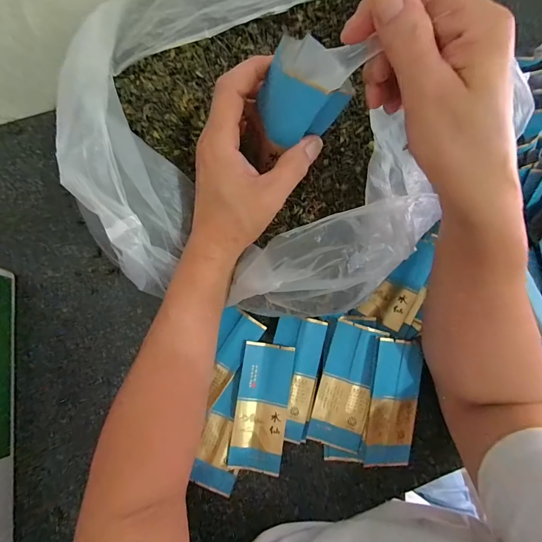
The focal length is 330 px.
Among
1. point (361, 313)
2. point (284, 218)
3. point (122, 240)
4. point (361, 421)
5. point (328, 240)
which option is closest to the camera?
point (328, 240)

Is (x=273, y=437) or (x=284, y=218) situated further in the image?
(x=273, y=437)

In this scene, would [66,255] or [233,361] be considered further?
[66,255]

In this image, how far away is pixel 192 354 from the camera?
0.27 meters

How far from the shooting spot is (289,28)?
13.83 inches

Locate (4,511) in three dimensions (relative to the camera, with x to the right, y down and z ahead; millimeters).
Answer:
(-261, 236, 326)

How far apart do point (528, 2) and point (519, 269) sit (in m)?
0.60

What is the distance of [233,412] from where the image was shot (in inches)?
14.08

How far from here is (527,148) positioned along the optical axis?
32.5cm

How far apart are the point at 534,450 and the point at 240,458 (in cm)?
25.4

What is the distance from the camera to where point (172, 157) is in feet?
0.92

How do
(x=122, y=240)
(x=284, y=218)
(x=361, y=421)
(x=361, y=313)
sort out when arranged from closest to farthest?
(x=122, y=240) < (x=284, y=218) < (x=361, y=421) < (x=361, y=313)

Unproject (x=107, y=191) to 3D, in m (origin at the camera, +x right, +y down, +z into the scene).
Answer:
(-0.133, -0.065, 0.271)

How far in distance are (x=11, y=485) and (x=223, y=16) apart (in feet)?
1.65

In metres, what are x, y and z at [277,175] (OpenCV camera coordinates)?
(0.004, -0.069, 0.240)

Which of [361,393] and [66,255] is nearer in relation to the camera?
[361,393]

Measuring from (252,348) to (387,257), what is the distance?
0.618ft

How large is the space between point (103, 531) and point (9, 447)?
0.19 m

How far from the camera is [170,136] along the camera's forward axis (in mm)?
279

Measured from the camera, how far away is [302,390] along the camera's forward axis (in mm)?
355

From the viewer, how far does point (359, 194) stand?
312mm

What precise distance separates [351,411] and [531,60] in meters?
0.41

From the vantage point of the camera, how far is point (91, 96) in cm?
27.7
